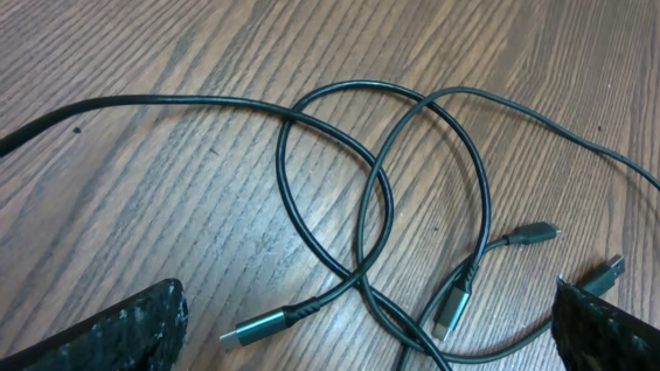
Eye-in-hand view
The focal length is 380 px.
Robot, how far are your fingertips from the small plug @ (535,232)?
About 16.3 centimeters straight-line.

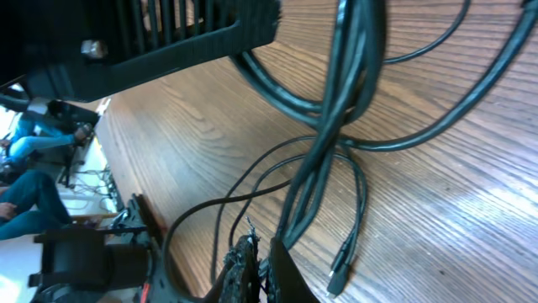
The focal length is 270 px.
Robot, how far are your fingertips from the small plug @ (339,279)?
About 19.8 centimeters straight-line.

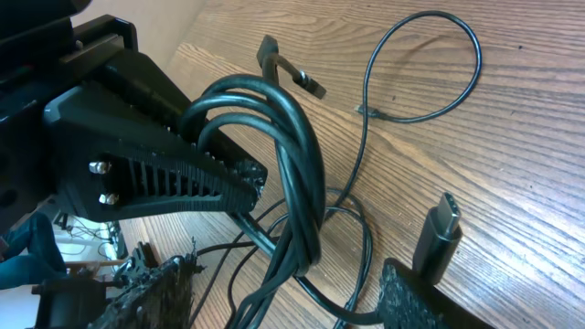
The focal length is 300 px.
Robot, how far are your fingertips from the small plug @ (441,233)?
About 4.7 centimeters straight-line.

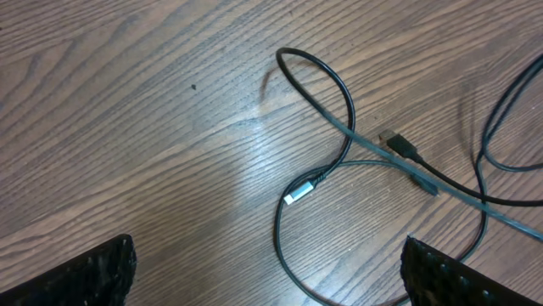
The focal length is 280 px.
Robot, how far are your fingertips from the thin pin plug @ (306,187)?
About 16.3 centimeters straight-line.

